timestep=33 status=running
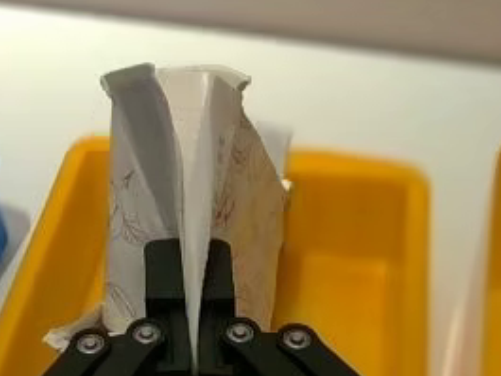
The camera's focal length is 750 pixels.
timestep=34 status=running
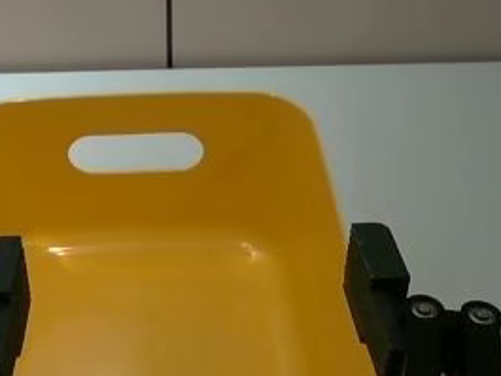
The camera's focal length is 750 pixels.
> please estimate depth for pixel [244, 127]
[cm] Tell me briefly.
Maybe 45.9 centimetres.
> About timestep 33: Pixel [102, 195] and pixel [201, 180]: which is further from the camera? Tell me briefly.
Pixel [102, 195] is more distant.
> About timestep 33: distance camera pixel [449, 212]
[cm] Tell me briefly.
Somewhere near 46.0 centimetres.
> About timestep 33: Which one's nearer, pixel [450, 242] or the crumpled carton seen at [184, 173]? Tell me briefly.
The crumpled carton seen at [184, 173] is closer to the camera.
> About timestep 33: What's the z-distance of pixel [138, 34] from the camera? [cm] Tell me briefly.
57.9 centimetres or so.
